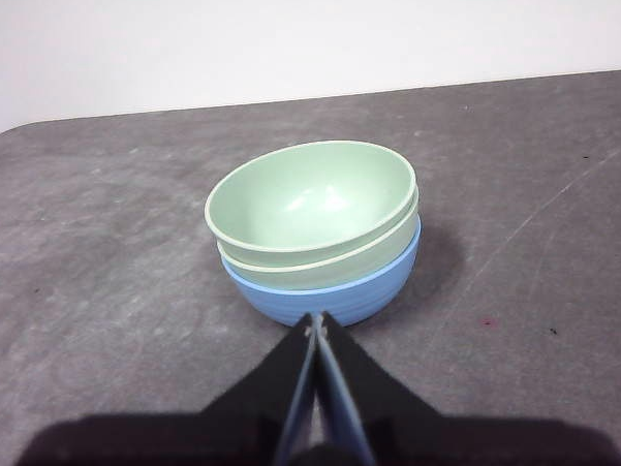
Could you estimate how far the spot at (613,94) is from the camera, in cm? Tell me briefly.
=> The depth of the spot at (613,94) is 57.6 cm.
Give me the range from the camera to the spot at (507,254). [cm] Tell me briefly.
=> The range from the camera to the spot at (507,254) is 34.6 cm.
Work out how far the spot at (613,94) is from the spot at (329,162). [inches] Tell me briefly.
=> The spot at (613,94) and the spot at (329,162) sit about 17.2 in from each other.
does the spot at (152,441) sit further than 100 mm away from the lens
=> No.
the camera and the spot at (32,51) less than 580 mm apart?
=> No.
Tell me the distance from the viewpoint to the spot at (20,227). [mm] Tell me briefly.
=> The spot at (20,227) has a depth from the camera of 540 mm.
